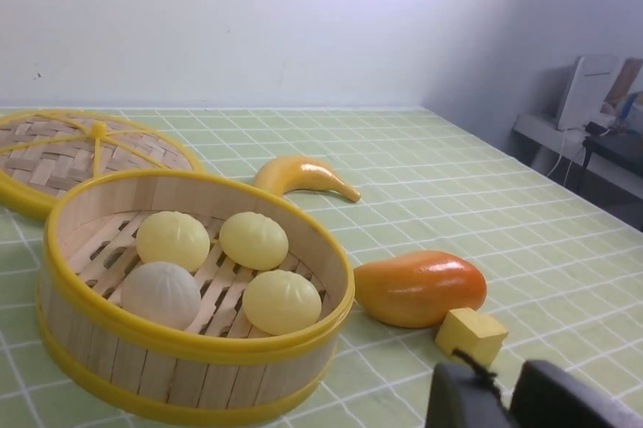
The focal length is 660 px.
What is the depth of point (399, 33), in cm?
102.2
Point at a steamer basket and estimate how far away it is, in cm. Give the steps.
Position in the image: (218, 375)
Endpoints: (39, 281), (345, 316)
Size in the image = √((345 - 39)² + (316 - 281)²) = 308 px
Actual size ≈ 19.7 cm
Distance from the camera = focal length × actual size / size in the image = 660 × 19.7 / 308 = 42.2 cm
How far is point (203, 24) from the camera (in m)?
0.817
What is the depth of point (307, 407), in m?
0.439
